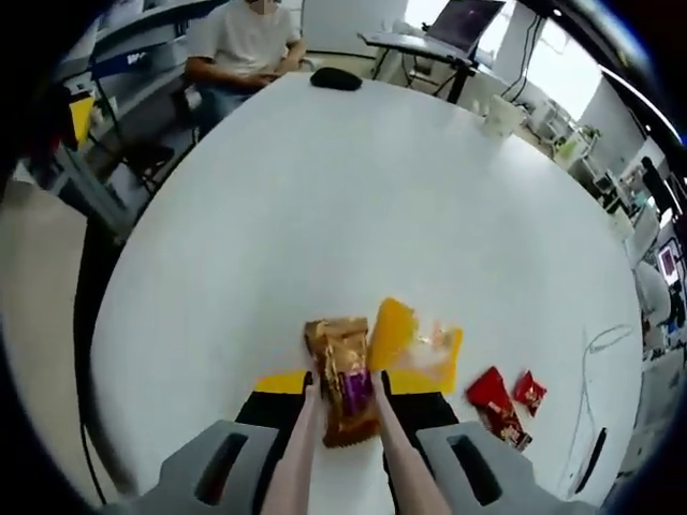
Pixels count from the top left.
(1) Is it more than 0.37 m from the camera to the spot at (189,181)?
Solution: Nope
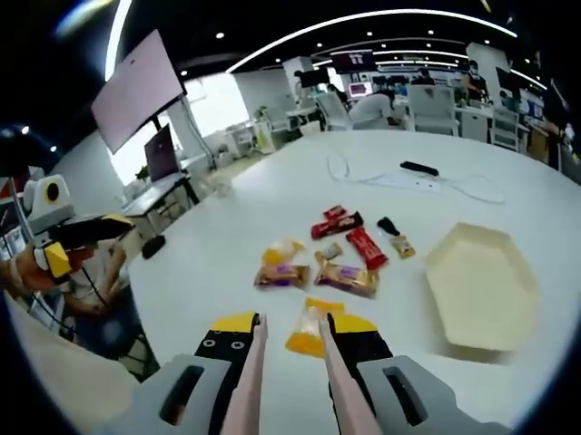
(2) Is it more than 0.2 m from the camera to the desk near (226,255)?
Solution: Yep
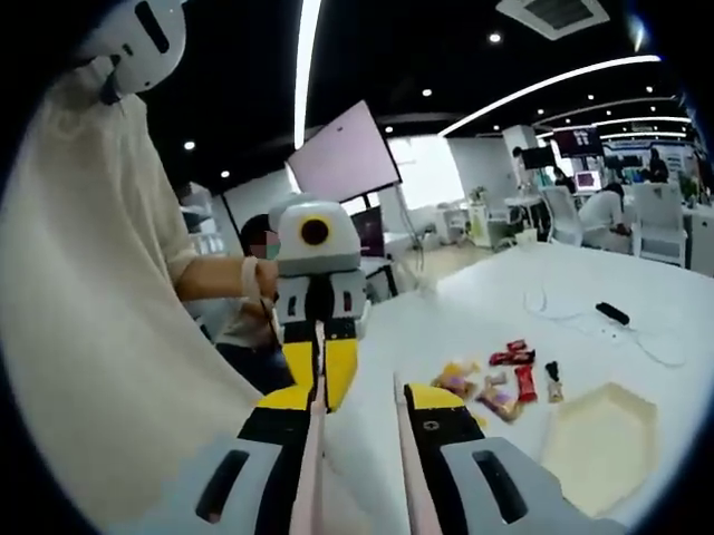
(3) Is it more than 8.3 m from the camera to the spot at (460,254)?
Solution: Nope
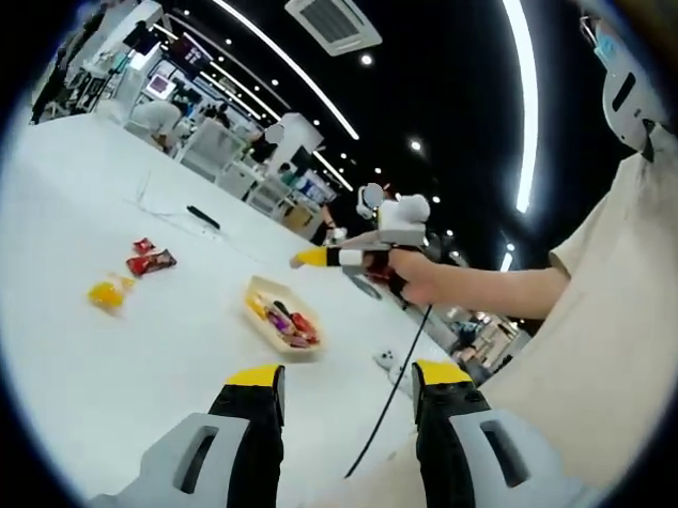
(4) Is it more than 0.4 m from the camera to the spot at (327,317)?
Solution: Yep
